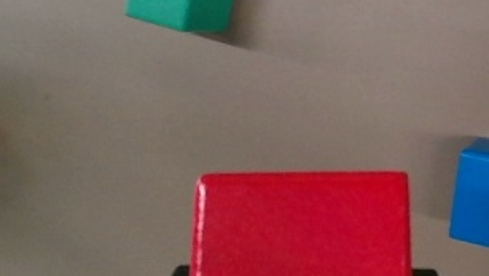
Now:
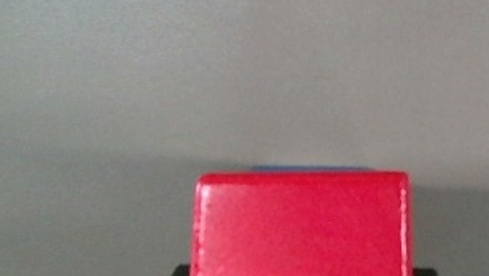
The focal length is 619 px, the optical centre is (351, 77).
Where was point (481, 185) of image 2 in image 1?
out of view
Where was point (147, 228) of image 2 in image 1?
[406, 163]
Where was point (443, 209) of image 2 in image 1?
out of view
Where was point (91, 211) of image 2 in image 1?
[372, 146]
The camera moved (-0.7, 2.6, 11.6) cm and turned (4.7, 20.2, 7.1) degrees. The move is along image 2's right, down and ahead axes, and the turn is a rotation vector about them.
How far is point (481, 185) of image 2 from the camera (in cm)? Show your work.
In image 1: out of view, so can't triangulate
Depth by eye ≈ 25.0 cm
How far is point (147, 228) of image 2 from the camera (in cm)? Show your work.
In image 1: (406, 163)
Lens distortion: small
Corrected for the turn = (406, 163) rotated by (-4.7, -20.2, -7.1) degrees = (198, 225)
Parallax in x = 198 − 147 = 51 px
Pixels from centre = 198 − 351 = -153 px
Depth = (focal length × move right − pixels from centre × move ahead) ÷ parallax = (619 × (-0.7) − (-153) × 11.6) ÷ 51 = (-433.3 − (-1774.8)) ÷ 51 = 1341.5 ÷ 51 = 26.3 cm
